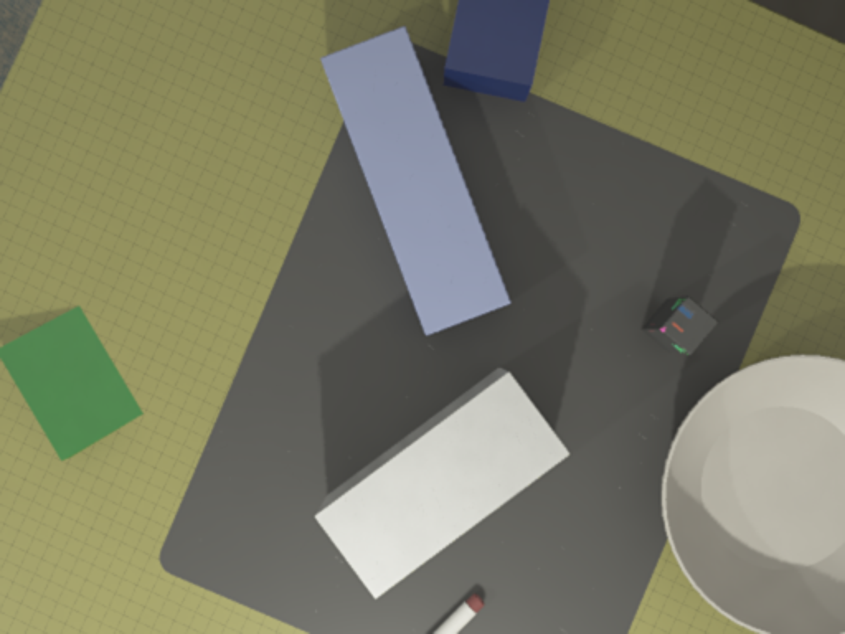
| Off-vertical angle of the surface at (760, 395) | 50° |
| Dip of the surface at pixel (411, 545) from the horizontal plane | 0° |
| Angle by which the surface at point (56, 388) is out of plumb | 73° |
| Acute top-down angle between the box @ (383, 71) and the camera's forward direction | 21° |
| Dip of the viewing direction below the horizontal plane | 89° |
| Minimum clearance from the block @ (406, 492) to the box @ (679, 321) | 9.9 cm |
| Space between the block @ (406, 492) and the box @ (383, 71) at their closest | 4.1 cm |
